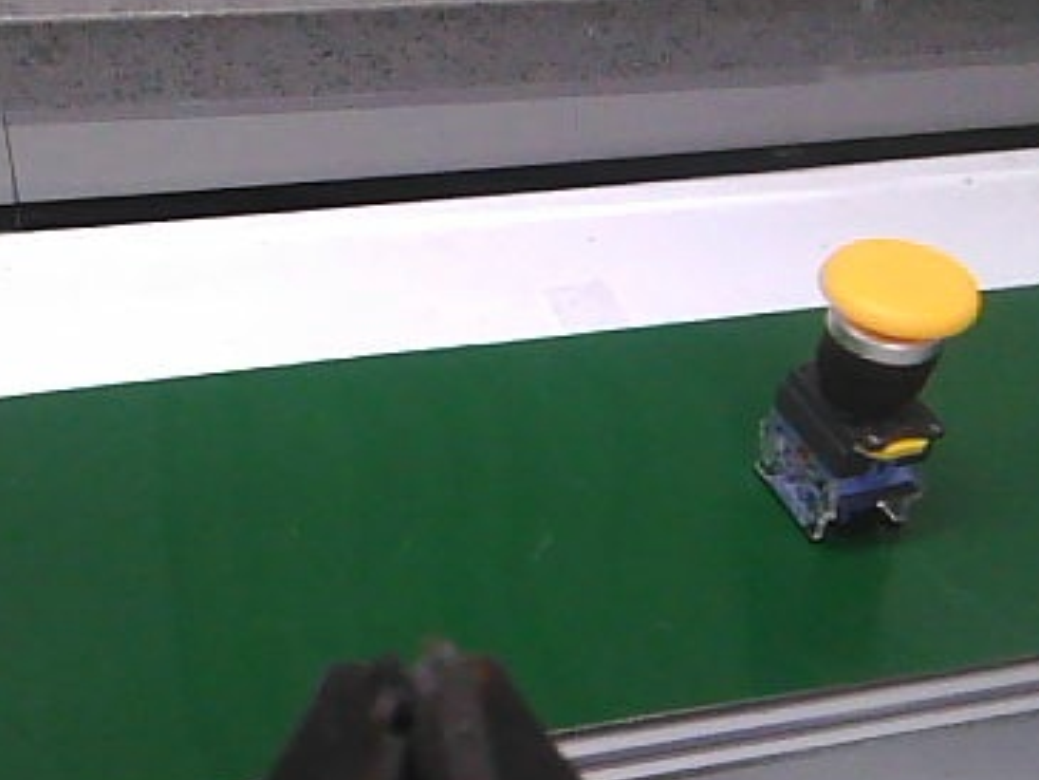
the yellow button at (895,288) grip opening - 3.6 cm
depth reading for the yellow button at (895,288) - 34.3 cm
